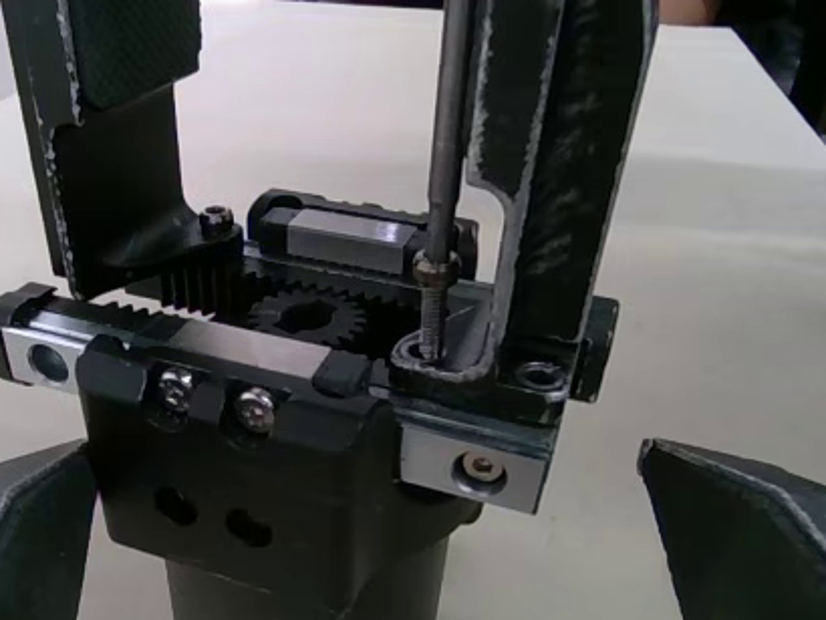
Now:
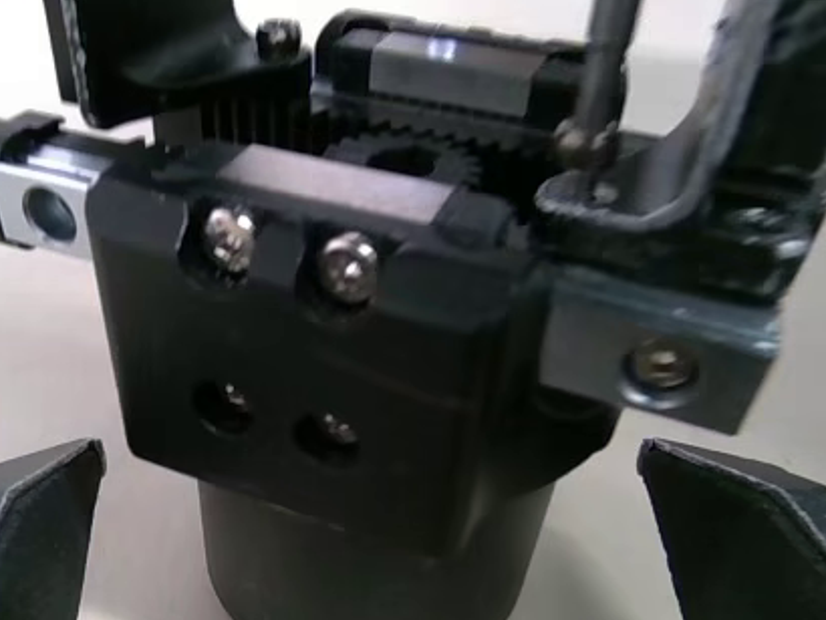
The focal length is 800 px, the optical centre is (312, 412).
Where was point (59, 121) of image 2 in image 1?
[53, 290]
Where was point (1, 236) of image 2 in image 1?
[10, 376]
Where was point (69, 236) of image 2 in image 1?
[62, 378]
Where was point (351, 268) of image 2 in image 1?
[257, 411]
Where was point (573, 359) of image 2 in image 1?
[421, 463]
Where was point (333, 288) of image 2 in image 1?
[247, 423]
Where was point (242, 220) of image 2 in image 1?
[184, 378]
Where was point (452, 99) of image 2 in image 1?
[349, 261]
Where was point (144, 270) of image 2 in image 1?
[116, 412]
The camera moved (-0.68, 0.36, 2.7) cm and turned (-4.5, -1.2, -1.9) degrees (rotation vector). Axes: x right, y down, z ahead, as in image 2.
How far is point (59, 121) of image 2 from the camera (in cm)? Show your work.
Same point in image 1: (53, 290)
Lens distortion: small
With the camera's turn undone = (53, 290) rotated by (4.5, 1.2, 1.9) degrees = (73, 217)
Parallax in y = 217 - 121 = 96 px
Pixels from centre = 217 - 412 = -195 px
Depth = (focal length × move down - pixels from centre × move ahead) / parallax = (800 × 0.36 - (-195) × 2.7) / 96 = (288 - (-526.5)) / 96 = 814.5 / 96 = 8.5 cm
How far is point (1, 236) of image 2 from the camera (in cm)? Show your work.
Same point in image 1: (10, 376)
Lens distortion: small
With the camera's turn undone = (10, 376) rotated by (4.5, 1.2, 1.9) degrees = (29, 303)
Parallax in y = 303 - 236 = 67 px
Pixels from centre = 303 - 412 = -109 px
Depth = (focal length × move down - pixels from centre × move ahead) / parallax = (800 × 0.36 - (-109) × 2.7) / 67 = (288 - (-294.3)) / 67 = 582.3 / 67 = 8.7 cm
